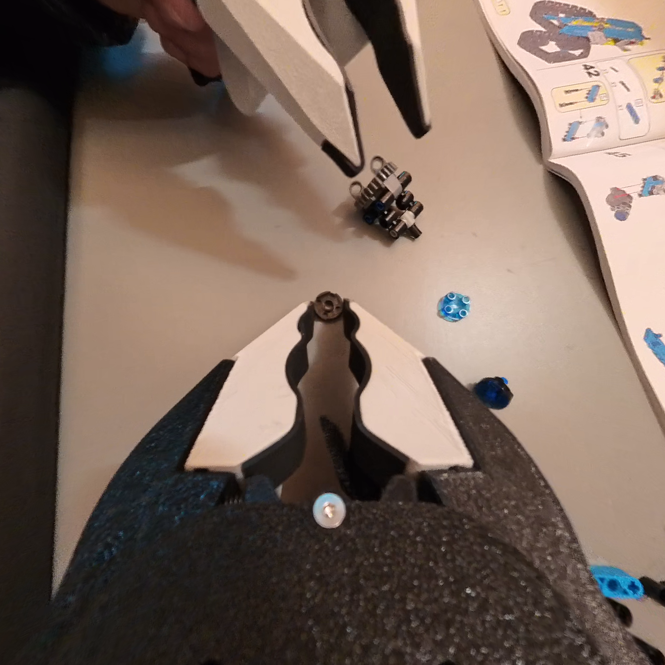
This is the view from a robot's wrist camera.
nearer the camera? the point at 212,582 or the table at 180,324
point at 212,582
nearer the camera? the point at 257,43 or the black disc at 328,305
point at 257,43
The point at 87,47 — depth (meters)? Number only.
0.196
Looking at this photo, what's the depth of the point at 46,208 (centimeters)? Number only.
15.8
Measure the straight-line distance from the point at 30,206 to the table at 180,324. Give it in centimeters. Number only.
10.4
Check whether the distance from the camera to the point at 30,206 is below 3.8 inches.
Nope
